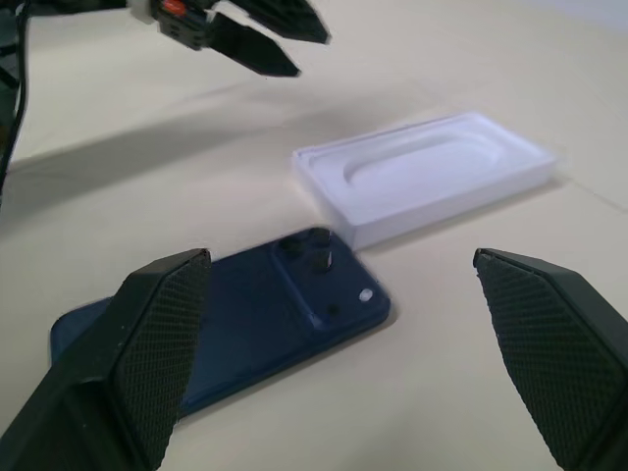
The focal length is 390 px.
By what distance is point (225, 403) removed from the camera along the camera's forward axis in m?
0.160

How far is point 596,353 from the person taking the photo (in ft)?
0.198

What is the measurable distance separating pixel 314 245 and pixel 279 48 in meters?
0.140

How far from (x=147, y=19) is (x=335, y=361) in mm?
231

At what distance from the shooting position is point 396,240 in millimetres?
224

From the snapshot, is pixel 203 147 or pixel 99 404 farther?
pixel 203 147

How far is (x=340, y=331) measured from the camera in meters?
0.178

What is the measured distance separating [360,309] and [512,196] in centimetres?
13.9

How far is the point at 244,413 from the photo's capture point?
0.516 feet

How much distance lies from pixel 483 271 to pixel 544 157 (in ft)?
0.674

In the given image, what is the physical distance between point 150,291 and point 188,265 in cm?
1.6

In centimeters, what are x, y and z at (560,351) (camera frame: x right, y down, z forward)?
(4.5, 2.1, 6.8)

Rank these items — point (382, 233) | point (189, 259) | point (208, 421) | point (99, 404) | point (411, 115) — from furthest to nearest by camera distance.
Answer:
point (411, 115) → point (382, 233) → point (208, 421) → point (189, 259) → point (99, 404)

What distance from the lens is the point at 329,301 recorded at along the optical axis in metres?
0.189

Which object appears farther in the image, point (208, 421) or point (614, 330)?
point (208, 421)

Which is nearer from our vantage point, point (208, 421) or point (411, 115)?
point (208, 421)

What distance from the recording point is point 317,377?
0.168 meters

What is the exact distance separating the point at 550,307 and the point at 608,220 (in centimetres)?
21.4

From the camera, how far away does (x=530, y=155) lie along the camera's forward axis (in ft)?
0.857

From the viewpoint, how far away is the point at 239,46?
25.5 centimetres

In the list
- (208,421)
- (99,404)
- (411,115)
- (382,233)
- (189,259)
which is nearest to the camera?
(99,404)

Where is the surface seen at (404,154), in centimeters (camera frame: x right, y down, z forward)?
(6.7, -5.7, 27.1)

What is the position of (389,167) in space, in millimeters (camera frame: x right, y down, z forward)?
(54, -46, 259)
